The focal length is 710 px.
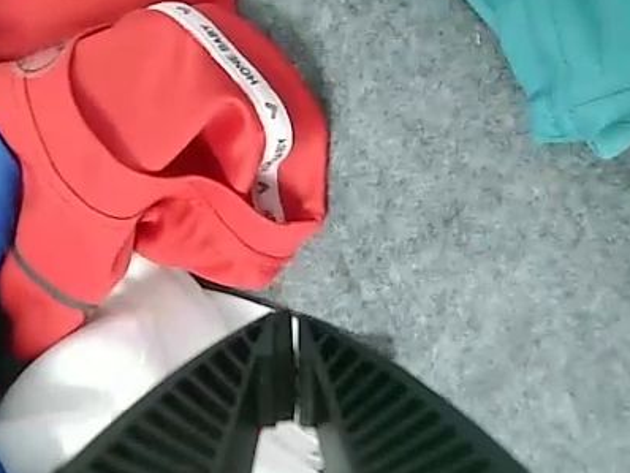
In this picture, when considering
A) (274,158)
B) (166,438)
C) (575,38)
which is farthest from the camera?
(274,158)

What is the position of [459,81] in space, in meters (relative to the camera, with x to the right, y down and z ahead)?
(0.049, -0.052, 0.239)

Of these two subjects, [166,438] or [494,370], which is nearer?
[166,438]

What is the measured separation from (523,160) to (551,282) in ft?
0.14

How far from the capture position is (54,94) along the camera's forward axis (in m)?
0.22

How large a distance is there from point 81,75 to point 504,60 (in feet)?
0.45

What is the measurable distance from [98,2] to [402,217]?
134 millimetres

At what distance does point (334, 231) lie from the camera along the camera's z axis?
0.26 meters

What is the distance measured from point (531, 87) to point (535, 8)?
2.4 centimetres

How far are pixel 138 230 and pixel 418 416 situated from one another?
16.4 centimetres

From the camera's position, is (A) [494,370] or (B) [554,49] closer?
(B) [554,49]

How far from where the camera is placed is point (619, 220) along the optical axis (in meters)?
0.23

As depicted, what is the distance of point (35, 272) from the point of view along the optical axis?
236 mm

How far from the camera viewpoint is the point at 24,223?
0.23 meters

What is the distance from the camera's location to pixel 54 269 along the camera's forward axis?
0.23 metres

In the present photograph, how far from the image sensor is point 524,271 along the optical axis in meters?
0.24

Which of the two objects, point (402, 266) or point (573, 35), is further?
point (402, 266)

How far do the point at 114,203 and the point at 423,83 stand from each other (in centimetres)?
10.9

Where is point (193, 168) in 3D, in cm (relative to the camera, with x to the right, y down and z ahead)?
(-3.8, -2.1, 22.4)

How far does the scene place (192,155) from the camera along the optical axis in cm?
22.5

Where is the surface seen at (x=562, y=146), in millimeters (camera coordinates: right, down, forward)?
(82, -30, 234)

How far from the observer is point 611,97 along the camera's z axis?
20.9cm

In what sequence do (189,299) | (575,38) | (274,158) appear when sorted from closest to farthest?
1. (575,38)
2. (274,158)
3. (189,299)
